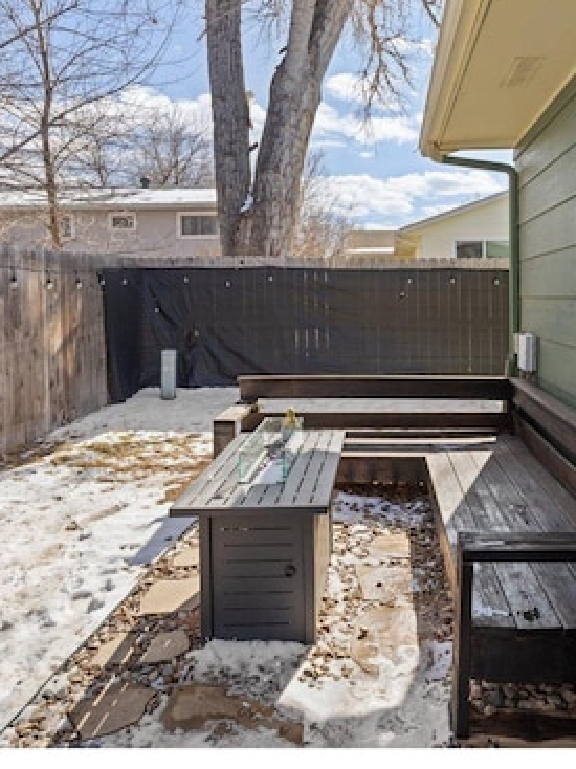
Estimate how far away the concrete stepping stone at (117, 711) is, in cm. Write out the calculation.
Opposite edges: (73, 728), (153, 689)
Physical size: about 25.7 cm
Apparent size = sqrt((153 - 73)^2 + (728 - 689)^2) = 89 px
Focal length: about 620 px
Distance = focal length * physical size / apparent size = 620 * 25.7 / 89 = 179.0 cm
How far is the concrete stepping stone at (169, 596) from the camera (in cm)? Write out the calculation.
Opposite edges: (140, 599), (198, 593)
Physical size: about 23.3 cm
Apparent size = sqrt((198 - 140)^2 + (599 - 593)^2) = 58 px
Distance = focal length * physical size / apparent size = 620 * 23.3 / 58 = 249.1 cm
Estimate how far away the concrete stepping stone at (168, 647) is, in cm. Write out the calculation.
Opposite edges: (141, 656), (190, 646)
Physical size: about 16.8 cm
Apparent size = sqrt((190 - 141)^2 + (656 - 646)^2) = 50 px
Distance = focal length * physical size / apparent size = 620 * 16.8 / 50 = 208.3 cm
